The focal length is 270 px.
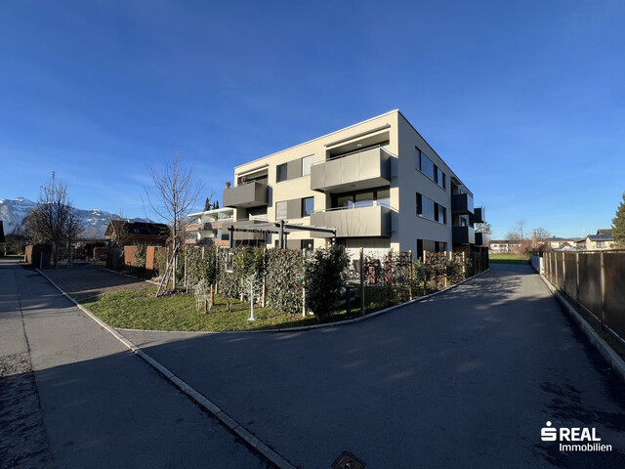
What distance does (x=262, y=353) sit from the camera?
518cm

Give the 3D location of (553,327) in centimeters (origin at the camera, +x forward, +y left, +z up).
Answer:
(701, -621, -241)

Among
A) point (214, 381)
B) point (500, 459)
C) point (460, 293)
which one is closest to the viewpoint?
point (500, 459)

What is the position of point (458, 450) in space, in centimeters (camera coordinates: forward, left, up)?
(261, -140, -208)

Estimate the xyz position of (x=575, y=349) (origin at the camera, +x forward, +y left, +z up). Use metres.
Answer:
(5.48, -5.31, -2.32)

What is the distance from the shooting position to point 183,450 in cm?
263

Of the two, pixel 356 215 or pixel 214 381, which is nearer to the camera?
pixel 214 381

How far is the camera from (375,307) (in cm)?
920

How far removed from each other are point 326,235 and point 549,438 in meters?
15.8

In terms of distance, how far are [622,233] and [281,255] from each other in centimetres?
6271

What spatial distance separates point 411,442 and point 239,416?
74.6 inches

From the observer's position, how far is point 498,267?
33.4 m

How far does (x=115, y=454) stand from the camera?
2.58 meters

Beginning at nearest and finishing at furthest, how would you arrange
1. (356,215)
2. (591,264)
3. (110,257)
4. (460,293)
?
1. (591,264)
2. (460,293)
3. (356,215)
4. (110,257)

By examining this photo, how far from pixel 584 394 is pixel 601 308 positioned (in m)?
3.90

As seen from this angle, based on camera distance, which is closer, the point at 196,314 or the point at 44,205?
the point at 196,314

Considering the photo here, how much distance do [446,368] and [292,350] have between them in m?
2.76

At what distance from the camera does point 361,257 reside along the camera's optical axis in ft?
26.6

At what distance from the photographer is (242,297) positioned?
9914mm

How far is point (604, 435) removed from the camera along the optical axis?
2.89 metres

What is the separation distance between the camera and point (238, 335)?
247 inches

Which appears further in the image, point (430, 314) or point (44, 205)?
point (44, 205)

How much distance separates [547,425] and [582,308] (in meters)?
7.45
